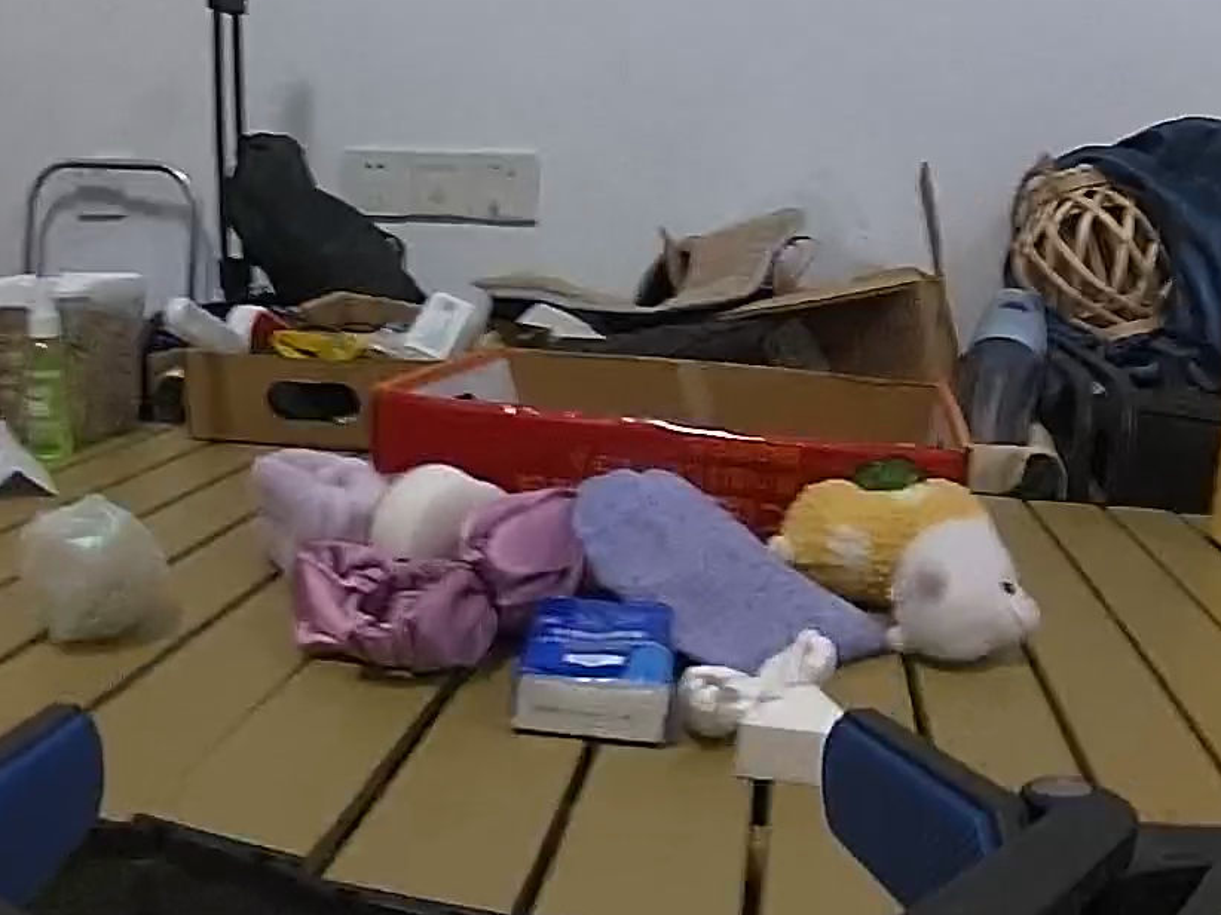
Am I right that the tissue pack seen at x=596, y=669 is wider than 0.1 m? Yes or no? No.
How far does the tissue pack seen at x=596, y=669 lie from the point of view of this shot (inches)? 14.6 in.
